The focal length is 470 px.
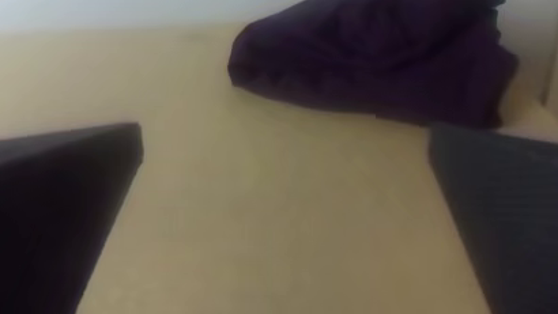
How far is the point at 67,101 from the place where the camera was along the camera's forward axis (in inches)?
15.88

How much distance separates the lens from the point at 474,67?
0.328 meters

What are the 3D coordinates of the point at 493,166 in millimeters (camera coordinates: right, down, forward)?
(41, 4, 84)

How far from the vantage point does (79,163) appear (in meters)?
0.083

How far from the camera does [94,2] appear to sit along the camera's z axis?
63.1cm

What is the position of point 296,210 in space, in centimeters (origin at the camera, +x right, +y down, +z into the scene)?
(1.0, 3.4, 29.3)

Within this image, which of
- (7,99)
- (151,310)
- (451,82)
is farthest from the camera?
(7,99)

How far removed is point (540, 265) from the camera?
0.070 metres

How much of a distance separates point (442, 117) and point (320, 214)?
12.4 centimetres

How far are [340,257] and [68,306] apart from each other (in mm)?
194

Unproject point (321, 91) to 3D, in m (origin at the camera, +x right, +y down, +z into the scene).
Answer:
(0.034, -0.052, 0.373)

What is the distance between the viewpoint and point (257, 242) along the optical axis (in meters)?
0.273

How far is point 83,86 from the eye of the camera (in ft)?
1.400

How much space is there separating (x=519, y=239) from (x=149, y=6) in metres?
0.654

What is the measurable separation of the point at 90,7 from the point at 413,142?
20.70 inches

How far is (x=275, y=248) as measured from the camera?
268 millimetres

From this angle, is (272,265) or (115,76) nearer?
(272,265)

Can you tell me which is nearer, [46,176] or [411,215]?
[46,176]

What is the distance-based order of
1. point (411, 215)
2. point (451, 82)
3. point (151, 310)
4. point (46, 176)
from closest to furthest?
point (46, 176), point (151, 310), point (411, 215), point (451, 82)

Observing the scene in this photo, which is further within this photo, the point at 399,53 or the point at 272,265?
the point at 399,53

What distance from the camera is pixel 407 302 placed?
231 millimetres

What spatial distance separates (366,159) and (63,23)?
1.786 ft

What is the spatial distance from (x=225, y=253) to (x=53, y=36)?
41.5 cm
